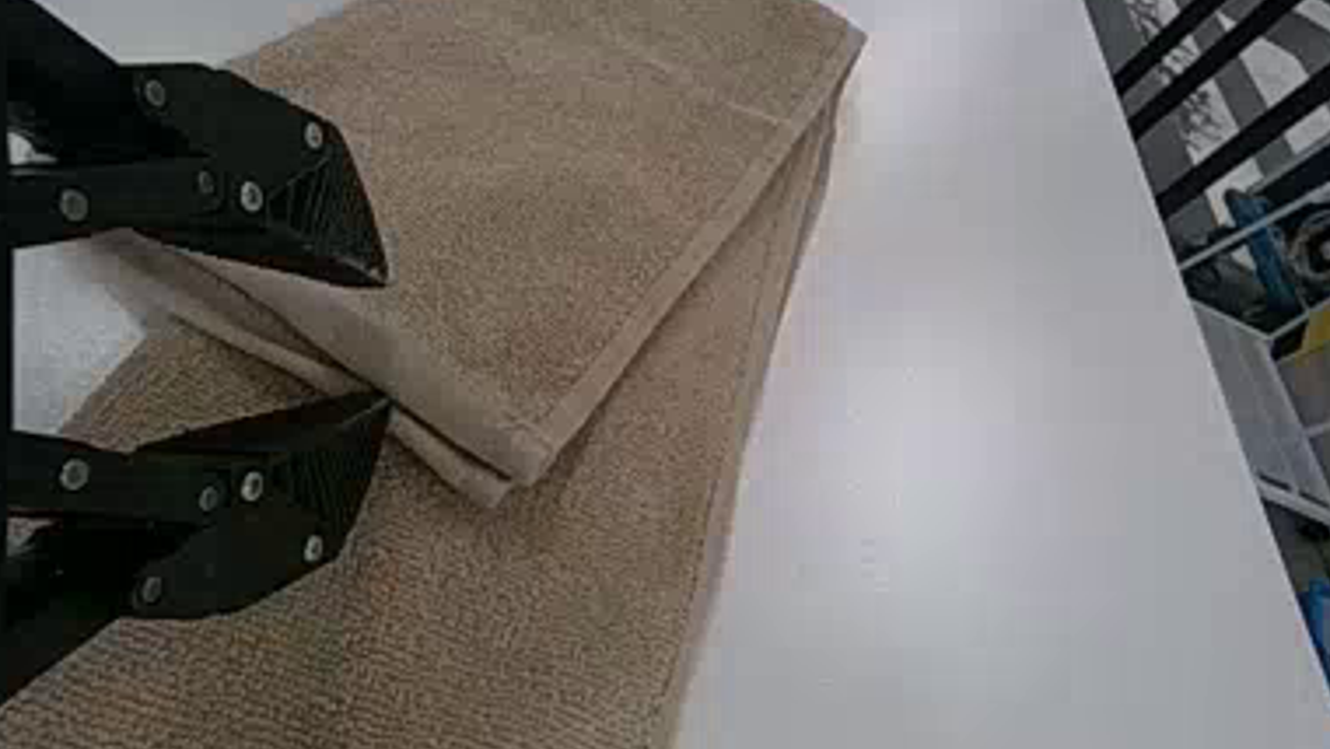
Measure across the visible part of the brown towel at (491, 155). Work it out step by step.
Physical size ≈ 16.8 cm
Edge pixels: (296, 33), (691, 280)
Apparent size = sqrt((691 - 296)^2 + (280 - 33)^2) = 466 px
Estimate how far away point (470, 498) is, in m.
0.201
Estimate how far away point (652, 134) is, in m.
0.304
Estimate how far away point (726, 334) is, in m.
0.269
